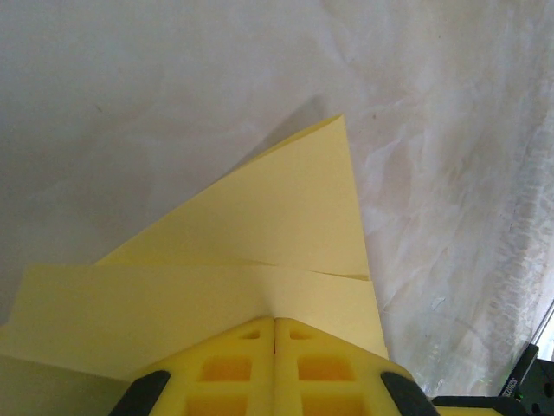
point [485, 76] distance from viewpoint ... 16 cm
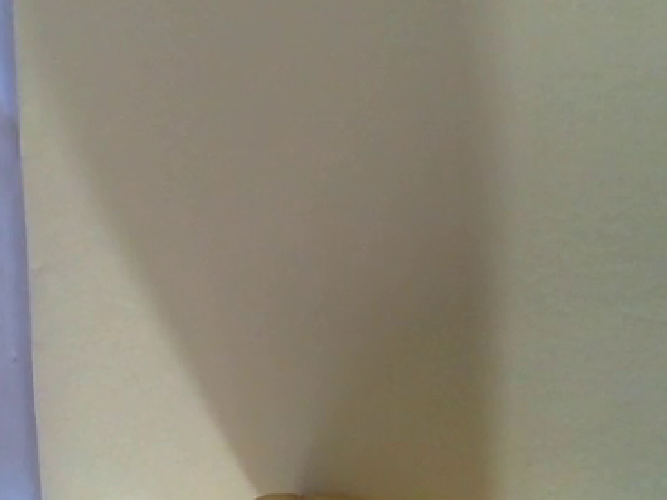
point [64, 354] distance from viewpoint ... 11 cm
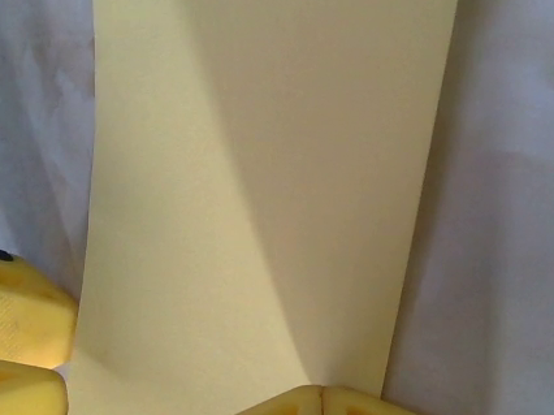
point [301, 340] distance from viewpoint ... 9 cm
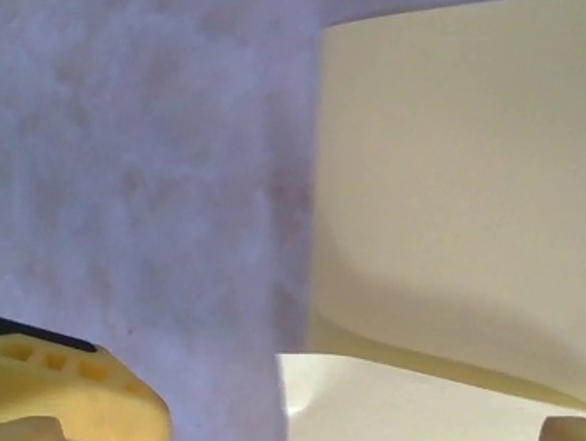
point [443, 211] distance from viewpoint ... 19 cm
